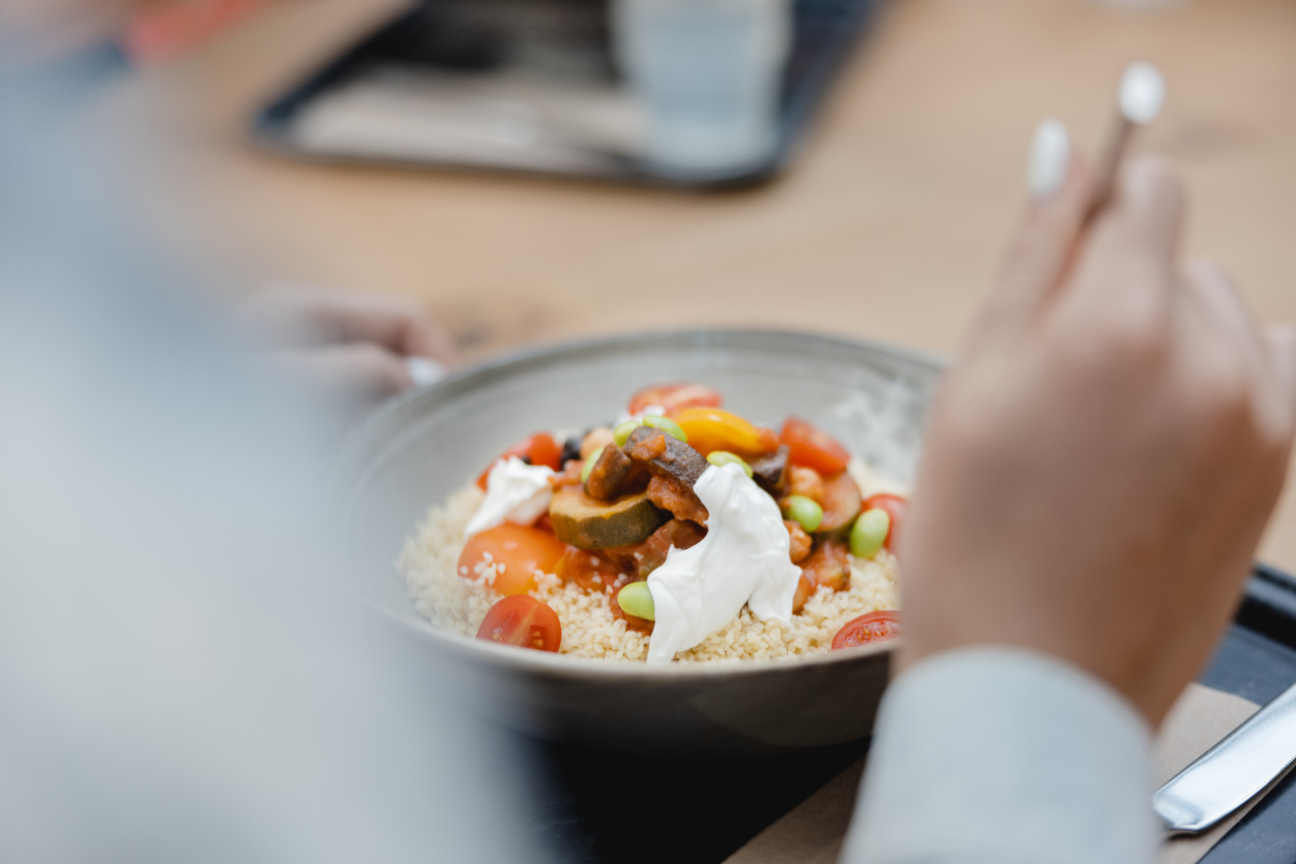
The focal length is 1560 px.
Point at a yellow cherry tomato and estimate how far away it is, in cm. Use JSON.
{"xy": [723, 432], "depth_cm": 52.2}
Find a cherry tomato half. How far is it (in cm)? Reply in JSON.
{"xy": [511, 556], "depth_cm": 51.6}
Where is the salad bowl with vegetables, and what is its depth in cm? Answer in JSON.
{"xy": [648, 538], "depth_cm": 50.5}
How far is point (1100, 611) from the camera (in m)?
0.374
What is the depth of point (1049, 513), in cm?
37.3
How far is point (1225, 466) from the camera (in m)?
0.379
